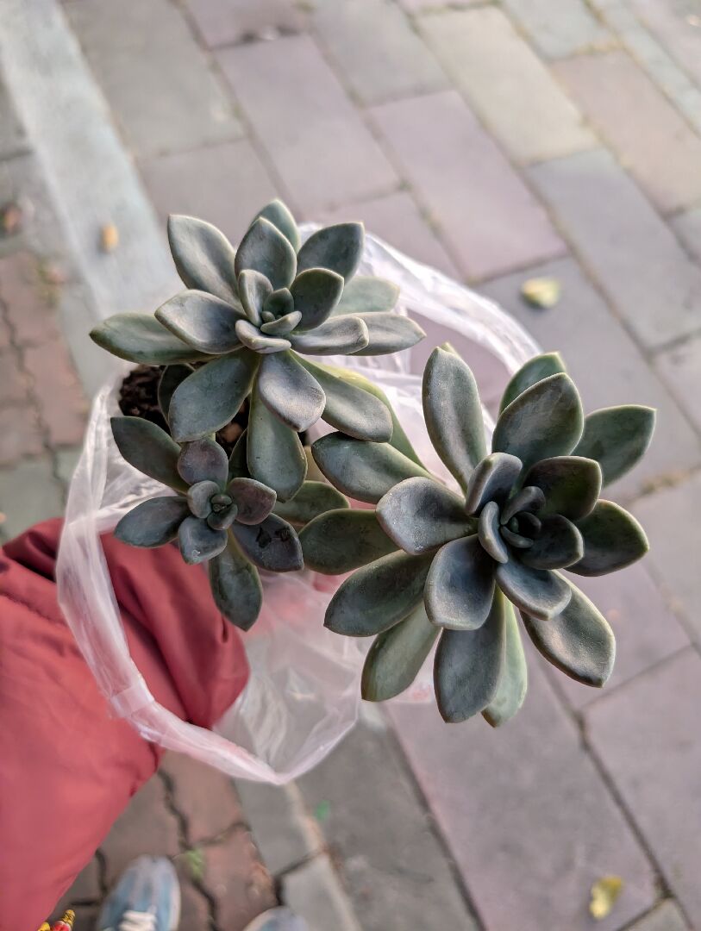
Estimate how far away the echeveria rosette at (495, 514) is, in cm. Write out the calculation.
Endpoints: (553, 353), (445, 720)
Actual size ≈ 17.2 cm
Apparent size = sqrt((553 - 445)^2 + (720 - 353)^2) = 383 px
Focal length ≈ 650 px
Distance from the camera = focal length * actual size / apparent size = 650 * 17.2 / 383 = 29.2 cm
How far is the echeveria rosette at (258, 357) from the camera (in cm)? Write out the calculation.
Endpoints: (91, 332), (423, 336)
Actual size ≈ 15.1 cm
Apparent size = sqrt((423 - 91)^2 + (336 - 332)^2) = 332 px
Distance from the camera = focal length * actual size / apparent size = 650 * 15.1 / 332 = 29.6 cm
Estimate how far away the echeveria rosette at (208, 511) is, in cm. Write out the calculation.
Endpoints: (112, 425), (303, 566)
Actual size ≈ 11.2 cm
Apparent size = sqrt((303 - 112)^2 + (566 - 425)^2) = 237 px
Distance from the camera = focal length * actual size / apparent size = 650 * 11.2 / 237 = 30.7 cm
